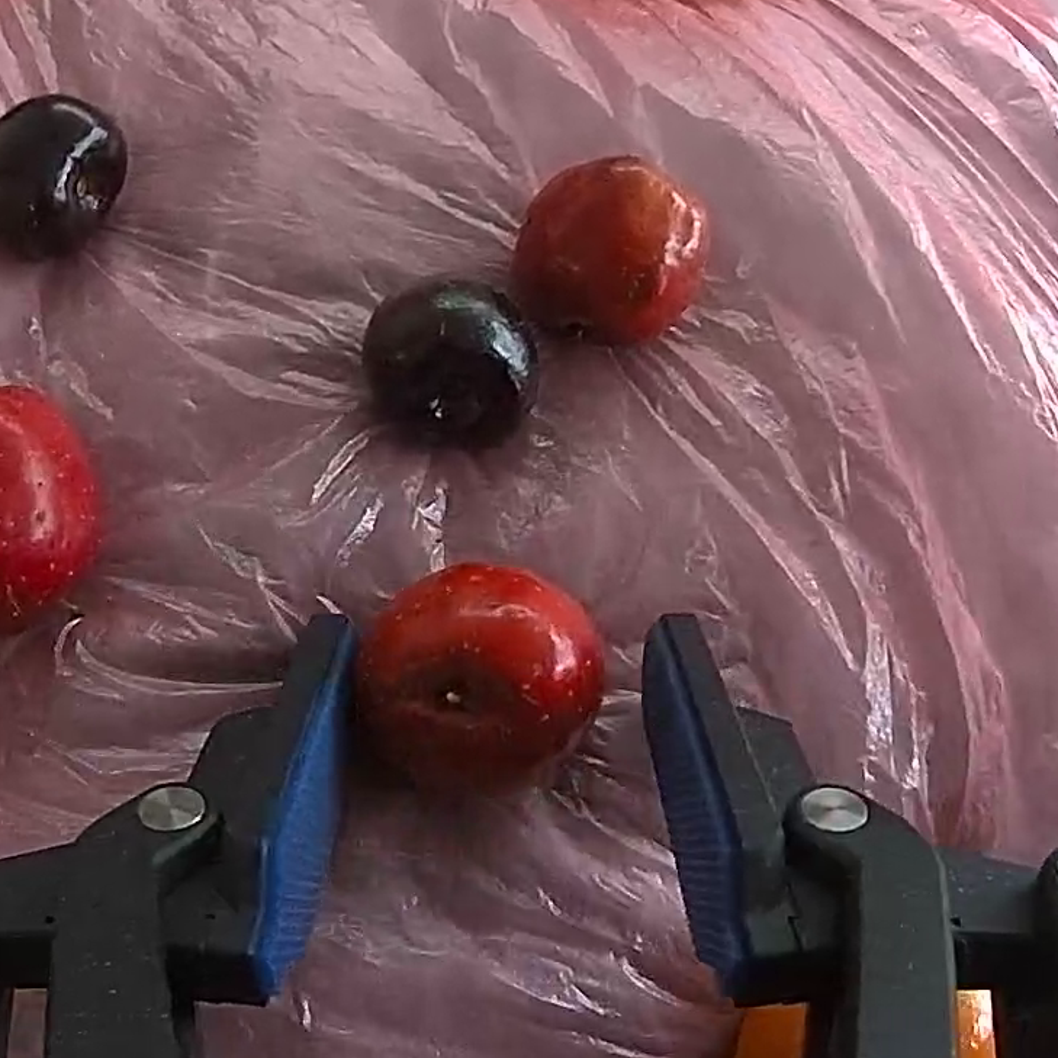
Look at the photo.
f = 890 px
Prompt: Quick one: is the red apple seen at 478,671 under 7 cm wide? Answer in JSON.
Response: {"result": true}

Prompt: Could you estimate how far the pink plastic sheet seen at 906,579 is from the camera (cm)? Answer in JSON.
Response: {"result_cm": 13.6}

Prompt: how far away is the red apple seen at 478,671 from the camera in this shot
Give it in cm. Answer in JSON.
Response: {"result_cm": 10.0}

